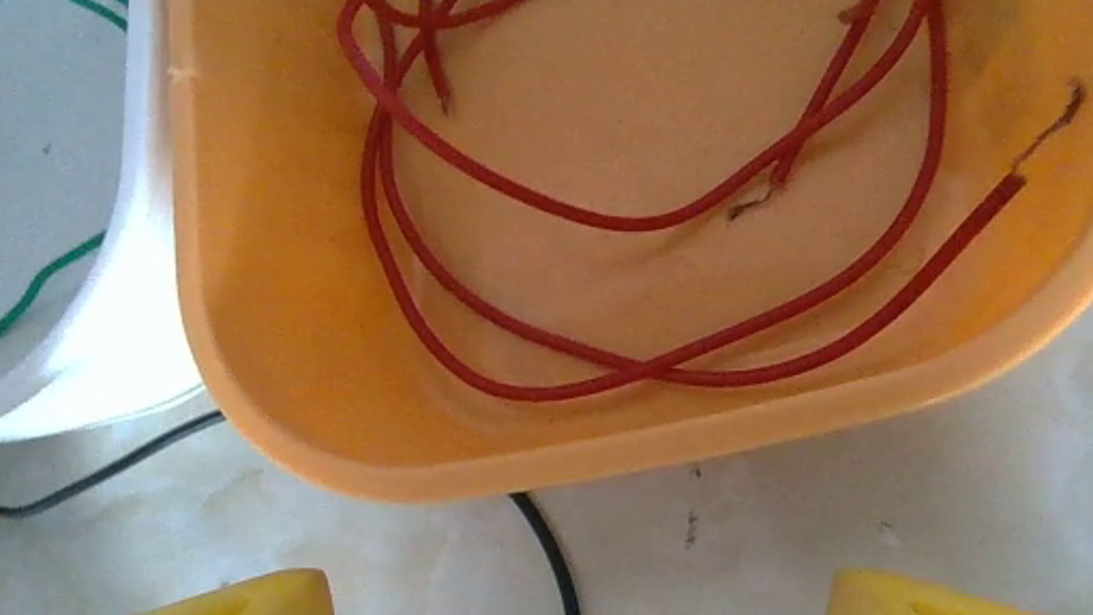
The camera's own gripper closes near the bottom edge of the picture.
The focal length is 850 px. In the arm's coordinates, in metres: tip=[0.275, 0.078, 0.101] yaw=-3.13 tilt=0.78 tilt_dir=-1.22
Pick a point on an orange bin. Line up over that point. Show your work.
Orange bin: at (253, 393)
Where the gripper would land: (713, 575)
Offset right in the image ≈ -0.067 m
Offset up in the image ≈ 0.032 m
Image right, in the arm's axes = (cos(yaw), sin(yaw)) = (cos(-3.13), sin(-3.13)) = (-1.000, -0.012)
Image up, in the arm's axes = (-sin(yaw), cos(yaw)) = (0.012, -1.000)
Move = offset right · image right + offset up · image up = -0.067 · (-1.000, -0.012) + 0.032 · (0.012, -1.000) = (0.067, -0.031) m
Target = tip + move = (0.275, 0.078) + (0.067, -0.031) = (0.342, 0.047) m
Length of the move = √(0.067² + (-0.031)²) = 0.074 m
Lined up already (within 0.02 m)? 0.074 ≥ 0.02, so no
